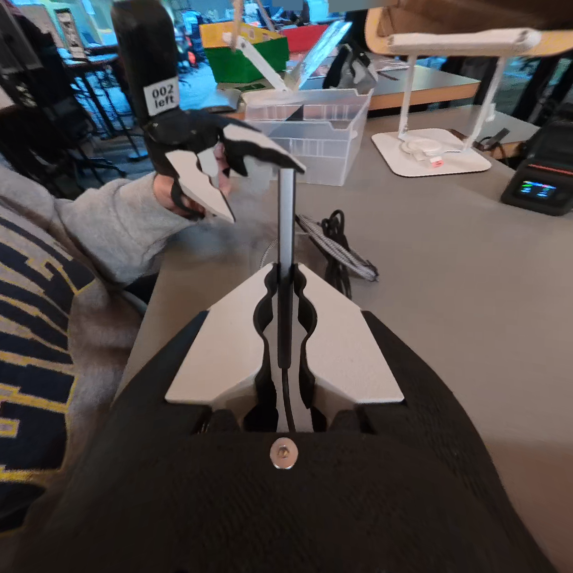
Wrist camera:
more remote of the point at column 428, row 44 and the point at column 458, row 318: The point at column 428, row 44.
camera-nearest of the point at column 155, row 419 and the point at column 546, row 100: The point at column 155, row 419.
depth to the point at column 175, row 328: 25.8 centimetres.
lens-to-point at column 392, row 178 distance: 43.3 centimetres.
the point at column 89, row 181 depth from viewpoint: 227.9 centimetres.
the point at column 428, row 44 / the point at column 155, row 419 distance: 57.8 centimetres.
